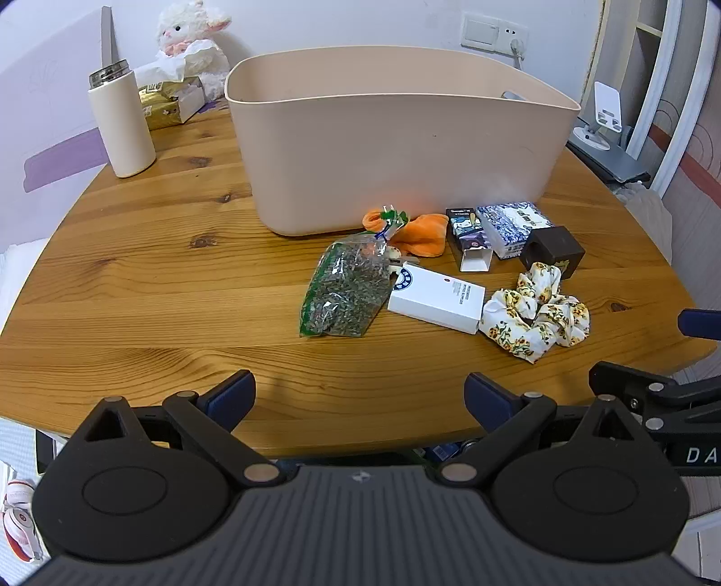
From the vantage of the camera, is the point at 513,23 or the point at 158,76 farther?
the point at 513,23

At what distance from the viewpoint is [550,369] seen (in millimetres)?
189

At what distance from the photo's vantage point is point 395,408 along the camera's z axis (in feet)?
0.576

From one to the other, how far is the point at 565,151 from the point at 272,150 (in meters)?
0.458

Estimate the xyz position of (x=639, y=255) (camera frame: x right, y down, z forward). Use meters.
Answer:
(0.304, -0.039, 0.269)

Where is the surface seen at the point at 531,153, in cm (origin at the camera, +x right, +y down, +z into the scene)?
(14.0, -11.3, 23.3)

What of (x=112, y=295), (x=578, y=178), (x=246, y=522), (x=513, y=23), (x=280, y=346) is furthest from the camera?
(x=513, y=23)

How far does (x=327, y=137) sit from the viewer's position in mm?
188

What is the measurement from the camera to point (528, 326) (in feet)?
0.642

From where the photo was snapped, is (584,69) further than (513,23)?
Yes

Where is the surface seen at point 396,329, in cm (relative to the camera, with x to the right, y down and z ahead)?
(2.3, 2.4, 21.0)

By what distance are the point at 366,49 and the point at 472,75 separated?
0.449 ft

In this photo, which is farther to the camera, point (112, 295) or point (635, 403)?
point (112, 295)

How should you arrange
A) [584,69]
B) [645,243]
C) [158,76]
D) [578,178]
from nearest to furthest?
[645,243] < [578,178] < [158,76] < [584,69]

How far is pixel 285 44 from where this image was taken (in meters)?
0.556

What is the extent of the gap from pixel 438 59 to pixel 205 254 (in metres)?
0.343

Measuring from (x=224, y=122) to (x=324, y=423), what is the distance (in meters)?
0.469

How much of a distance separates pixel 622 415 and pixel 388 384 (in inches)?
5.15

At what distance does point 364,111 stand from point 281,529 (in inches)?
7.80

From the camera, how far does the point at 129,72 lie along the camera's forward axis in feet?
0.868

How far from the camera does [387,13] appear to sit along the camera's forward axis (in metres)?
0.522

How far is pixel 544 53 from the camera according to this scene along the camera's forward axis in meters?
0.582

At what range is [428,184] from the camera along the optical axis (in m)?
0.235
